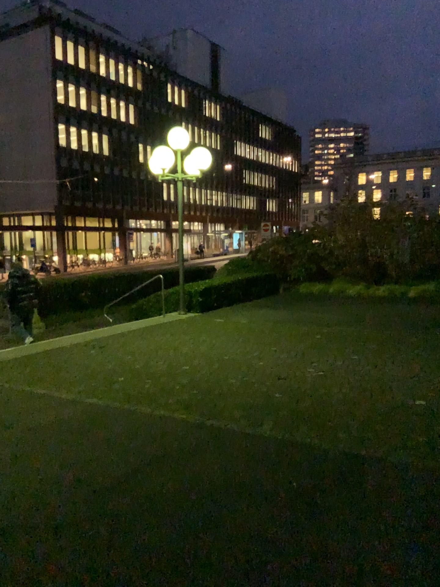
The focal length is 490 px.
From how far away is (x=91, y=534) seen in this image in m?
2.75

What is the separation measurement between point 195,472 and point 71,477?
2.85 feet

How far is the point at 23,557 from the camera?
2557mm

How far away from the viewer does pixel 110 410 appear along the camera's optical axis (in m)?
4.77

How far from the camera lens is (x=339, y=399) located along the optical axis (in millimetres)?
4859

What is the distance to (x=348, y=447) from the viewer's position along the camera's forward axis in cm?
379

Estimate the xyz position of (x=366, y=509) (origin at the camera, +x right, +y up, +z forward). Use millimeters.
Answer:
(879, -1321, 2912)

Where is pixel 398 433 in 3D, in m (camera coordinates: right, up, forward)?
(1.48, -1.20, 4.03)

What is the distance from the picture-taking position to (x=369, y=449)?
3.74 meters

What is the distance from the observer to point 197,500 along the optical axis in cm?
308

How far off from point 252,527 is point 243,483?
50cm

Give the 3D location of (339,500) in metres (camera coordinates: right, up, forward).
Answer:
(0.74, -1.32, 3.03)

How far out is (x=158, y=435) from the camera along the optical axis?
412cm

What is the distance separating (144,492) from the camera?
125 inches
